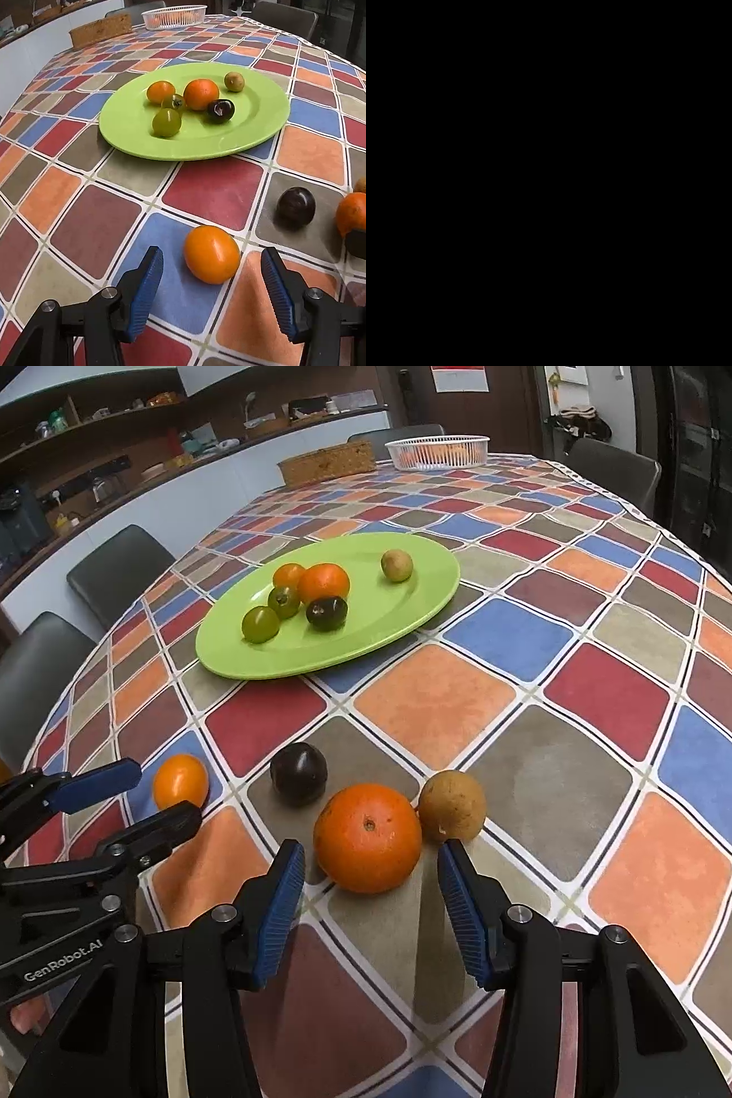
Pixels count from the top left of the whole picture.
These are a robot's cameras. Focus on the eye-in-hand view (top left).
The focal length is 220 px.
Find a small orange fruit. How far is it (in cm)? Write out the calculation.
Pixel: (212, 254)
Opposite edges: (184, 241), (237, 268)
Size in pixels = sqrt((237 - 184)**2 + (268 - 241)**2) = 59 px
Physical size ~ 3.4 cm
Depth = focal length * physical size / size in pixels = 220 * 3.4 / 59 = 12.7 cm
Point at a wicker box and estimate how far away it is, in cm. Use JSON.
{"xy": [100, 29], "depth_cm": 58.0}
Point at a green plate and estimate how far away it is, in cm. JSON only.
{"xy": [249, 130], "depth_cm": 19.2}
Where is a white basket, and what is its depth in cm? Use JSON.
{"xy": [175, 17], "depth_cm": 59.5}
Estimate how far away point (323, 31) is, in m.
1.186
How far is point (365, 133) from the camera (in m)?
0.224
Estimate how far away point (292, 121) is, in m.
0.228
